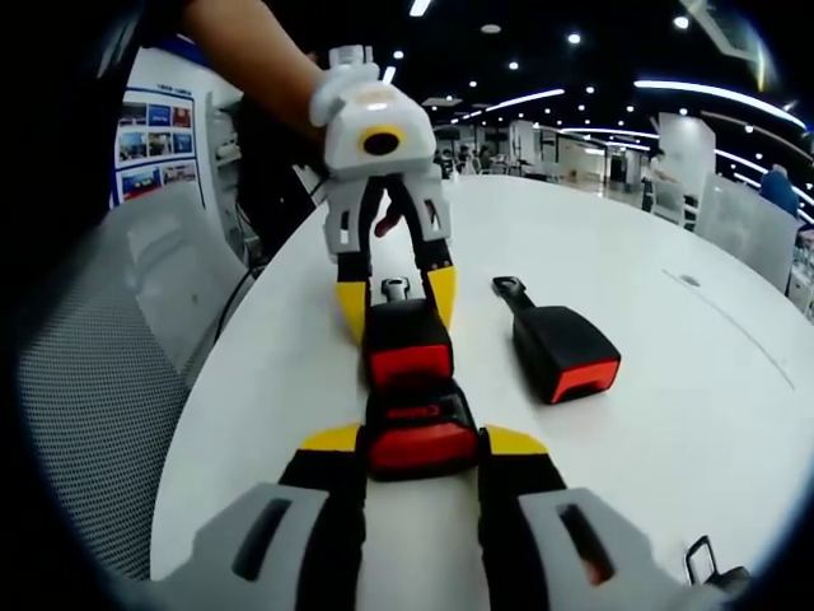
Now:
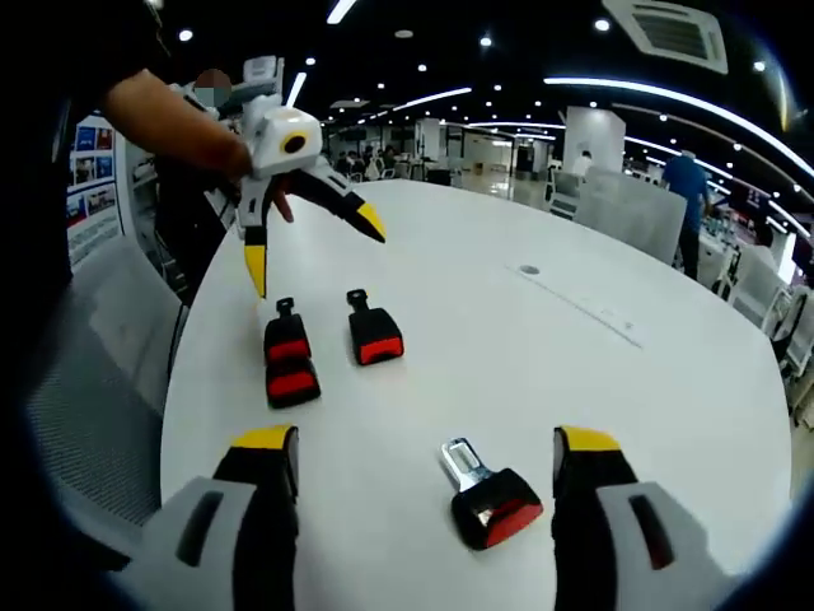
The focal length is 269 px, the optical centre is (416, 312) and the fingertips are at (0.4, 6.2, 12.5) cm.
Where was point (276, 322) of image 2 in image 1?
[382, 307]
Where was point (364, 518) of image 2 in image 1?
out of view
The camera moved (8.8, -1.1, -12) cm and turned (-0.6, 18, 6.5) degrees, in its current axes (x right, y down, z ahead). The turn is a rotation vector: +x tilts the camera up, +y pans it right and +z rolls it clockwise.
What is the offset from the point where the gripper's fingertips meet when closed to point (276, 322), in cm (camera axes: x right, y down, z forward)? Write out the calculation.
In image 1: (382, 307)
Lens distortion: too large to triangulate
Depth by eye ≈ 28.0 cm
Right of the camera ≈ -16.0 cm
Down from the camera ≈ 1.2 cm
Offset = (right, down, depth) - fingertips = (-16.0, 1.2, 28.0) - (0.4, 6.2, 12.5) = (-16.4, -5.0, 15.5) cm
Is that point where the fingertips would close? no
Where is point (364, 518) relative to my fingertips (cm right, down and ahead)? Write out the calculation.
In image 1: out of view, so can't triangulate
Depth by eye ≈ 14.3 cm
Right of the camera ≈ -3.6 cm
Down from the camera ≈ 14.3 cm
Offset = (right, down, depth) - fingertips = (-3.6, 14.3, 14.3) - (0.4, 6.2, 12.5) = (-4.0, 8.1, 1.8) cm
Is that point where the fingertips would close? no
